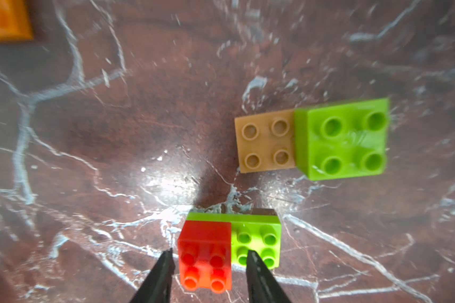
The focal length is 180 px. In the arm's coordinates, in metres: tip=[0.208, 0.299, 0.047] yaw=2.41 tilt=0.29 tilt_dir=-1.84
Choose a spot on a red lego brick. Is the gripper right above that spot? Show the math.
Red lego brick: pixel (204, 254)
Going straight down, the gripper lands at: (211, 249)
Offset right in the image ~ -0.004 m
Offset up in the image ~ -0.004 m
Image right, in the arm's axes = (cos(yaw), sin(yaw)) = (cos(2.41), sin(2.41)) = (-0.744, 0.668)
Image up, in the arm's axes = (-sin(yaw), cos(yaw)) = (-0.668, -0.744)
Move = offset right * image right + offset up * image up = -0.004 * (-0.744, 0.668) + (-0.004) * (-0.668, -0.744) = (0.006, 0.000) m
Goal = tip + move = (0.208, 0.299) + (0.006, 0.000) = (0.214, 0.299) m
Length of the move = sqrt(0.006**2 + 0.000**2) = 0.006 m
Lined up (within 0.02 m)? 0.006 < 0.02, so yes
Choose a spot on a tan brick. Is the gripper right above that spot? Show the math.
Tan brick: pixel (264, 141)
Going straight down, the gripper lands at: (211, 249)
Offset right in the image ~ 0.028 m
Offset up in the image ~ 0.056 m
Image right, in the arm's axes = (cos(yaw), sin(yaw)) = (cos(2.41), sin(2.41)) = (-0.744, 0.668)
Image up, in the arm's axes = (-sin(yaw), cos(yaw)) = (-0.668, -0.744)
Move = offset right * image right + offset up * image up = 0.028 * (-0.744, 0.668) + 0.056 * (-0.668, -0.744) = (-0.058, -0.023) m
Goal = tip + move = (0.208, 0.299) + (-0.058, -0.023) = (0.150, 0.276) m
Length of the move = sqrt((-0.058)**2 + (-0.023)**2) = 0.062 m
Lined up (within 0.02 m)? 0.062 >= 0.02, so no
